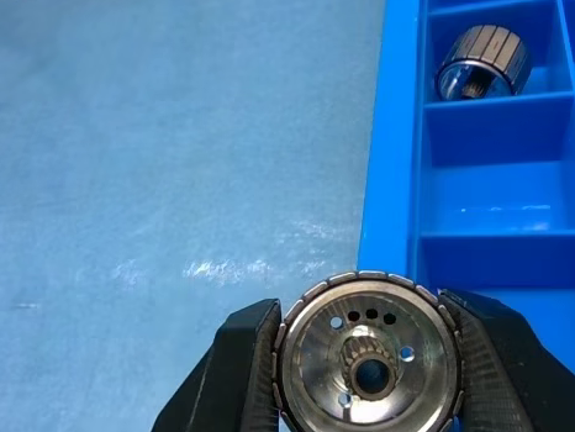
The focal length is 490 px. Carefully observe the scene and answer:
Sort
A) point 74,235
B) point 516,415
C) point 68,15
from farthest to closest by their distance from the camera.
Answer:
point 68,15 → point 74,235 → point 516,415

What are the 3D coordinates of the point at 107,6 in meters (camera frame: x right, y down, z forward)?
(-0.133, -0.155, 0.373)

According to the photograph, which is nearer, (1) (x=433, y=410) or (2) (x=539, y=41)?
(1) (x=433, y=410)

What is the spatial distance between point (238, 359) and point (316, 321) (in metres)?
0.02

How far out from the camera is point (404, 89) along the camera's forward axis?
6.02 inches

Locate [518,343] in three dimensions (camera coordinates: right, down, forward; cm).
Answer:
(3.7, 2.0, 7.4)

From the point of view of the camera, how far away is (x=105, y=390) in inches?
7.33

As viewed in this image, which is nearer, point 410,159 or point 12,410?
point 410,159

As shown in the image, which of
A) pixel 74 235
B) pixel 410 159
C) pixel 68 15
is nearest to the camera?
pixel 410 159

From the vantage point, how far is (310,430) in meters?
0.09

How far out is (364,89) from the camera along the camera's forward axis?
0.799 ft

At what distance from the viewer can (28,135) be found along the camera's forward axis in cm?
30.5

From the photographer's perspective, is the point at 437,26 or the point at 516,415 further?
the point at 437,26

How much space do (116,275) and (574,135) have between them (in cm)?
18.9

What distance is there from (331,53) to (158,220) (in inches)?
5.10

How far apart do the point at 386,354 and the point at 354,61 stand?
0.20 m

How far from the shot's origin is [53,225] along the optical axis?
25.1cm

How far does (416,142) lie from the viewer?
14.6 cm

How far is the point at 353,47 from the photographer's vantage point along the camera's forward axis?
0.27m

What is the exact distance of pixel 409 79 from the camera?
155mm

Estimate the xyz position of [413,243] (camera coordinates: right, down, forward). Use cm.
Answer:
(3.4, 0.8, 12.8)

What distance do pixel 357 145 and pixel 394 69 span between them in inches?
2.59

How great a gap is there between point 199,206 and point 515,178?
0.14m
